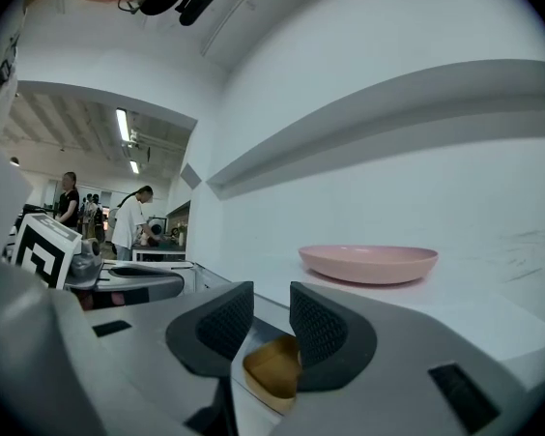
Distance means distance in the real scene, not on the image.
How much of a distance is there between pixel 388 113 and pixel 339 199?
36.1cm

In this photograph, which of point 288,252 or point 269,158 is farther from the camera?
point 269,158

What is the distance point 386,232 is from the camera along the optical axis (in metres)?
0.381

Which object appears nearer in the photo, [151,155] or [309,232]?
[309,232]

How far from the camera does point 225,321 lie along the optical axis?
7.4 centimetres

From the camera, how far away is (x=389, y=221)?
37.5 cm

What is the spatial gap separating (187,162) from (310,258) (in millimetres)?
1329

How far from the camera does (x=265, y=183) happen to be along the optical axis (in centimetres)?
83.0

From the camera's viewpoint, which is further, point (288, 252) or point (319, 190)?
point (288, 252)

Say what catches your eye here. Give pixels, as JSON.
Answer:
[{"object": "container", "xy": [272, 371]}]

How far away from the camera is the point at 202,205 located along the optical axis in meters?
1.200

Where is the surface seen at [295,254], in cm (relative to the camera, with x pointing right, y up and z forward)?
(9.9, -16.2, 62.8)

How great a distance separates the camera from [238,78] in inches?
42.18

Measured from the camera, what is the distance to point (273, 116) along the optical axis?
57.4 centimetres

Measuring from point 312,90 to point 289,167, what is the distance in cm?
36.2

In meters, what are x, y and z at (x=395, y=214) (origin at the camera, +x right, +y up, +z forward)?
(0.371, 0.007, 0.364)

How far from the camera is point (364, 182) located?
0.438 meters

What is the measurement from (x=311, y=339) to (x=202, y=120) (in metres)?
1.724
